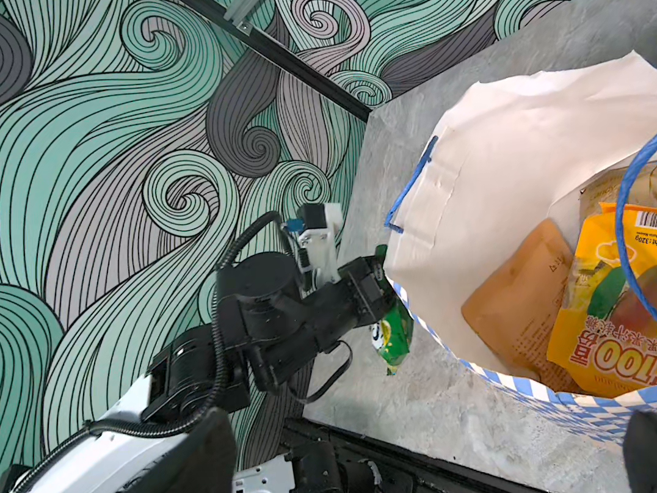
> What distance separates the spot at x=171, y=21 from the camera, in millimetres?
920
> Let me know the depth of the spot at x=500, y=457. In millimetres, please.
517
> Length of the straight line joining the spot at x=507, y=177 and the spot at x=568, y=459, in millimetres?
309
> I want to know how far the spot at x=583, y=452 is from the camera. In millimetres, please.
430
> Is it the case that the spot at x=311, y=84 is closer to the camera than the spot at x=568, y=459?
no
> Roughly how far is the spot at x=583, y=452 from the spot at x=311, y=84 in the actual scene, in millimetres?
947
